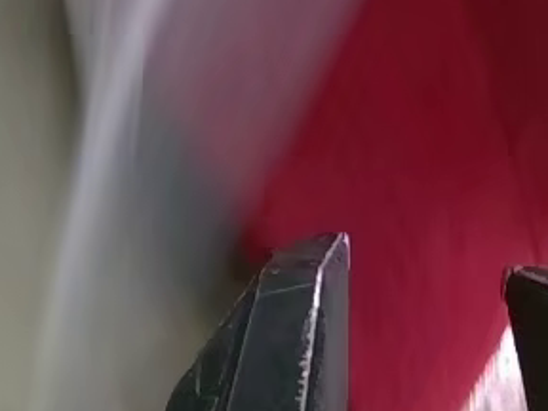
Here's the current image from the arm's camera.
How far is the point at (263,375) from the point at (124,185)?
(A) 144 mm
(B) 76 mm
B
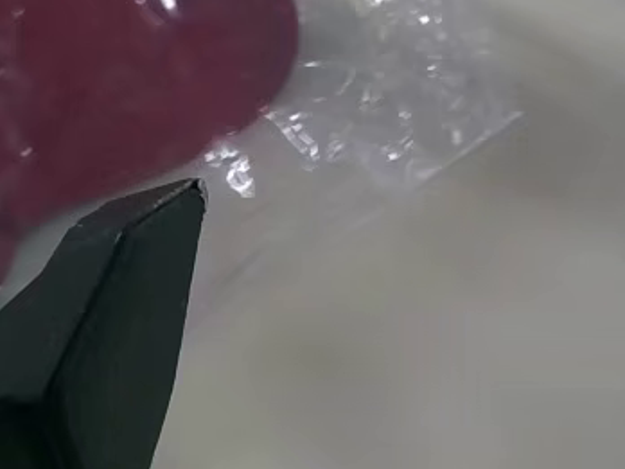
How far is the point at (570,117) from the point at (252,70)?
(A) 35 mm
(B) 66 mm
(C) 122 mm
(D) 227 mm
C
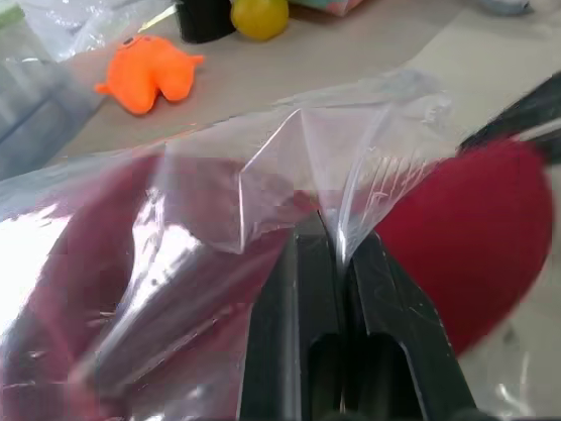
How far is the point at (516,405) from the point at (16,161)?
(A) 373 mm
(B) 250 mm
A
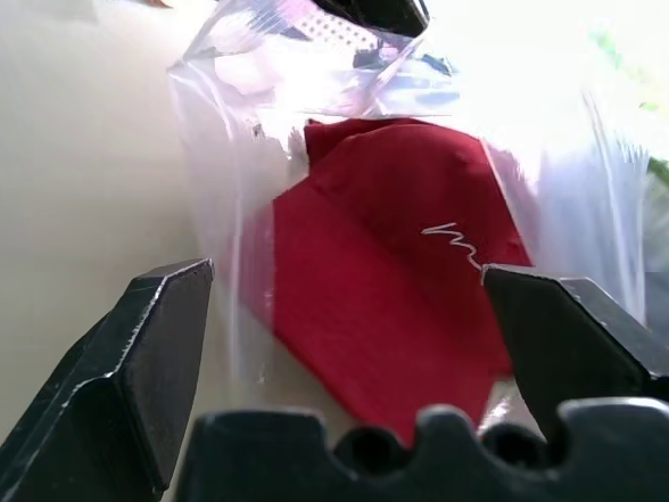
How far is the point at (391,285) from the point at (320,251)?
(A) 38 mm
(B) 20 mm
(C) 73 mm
A
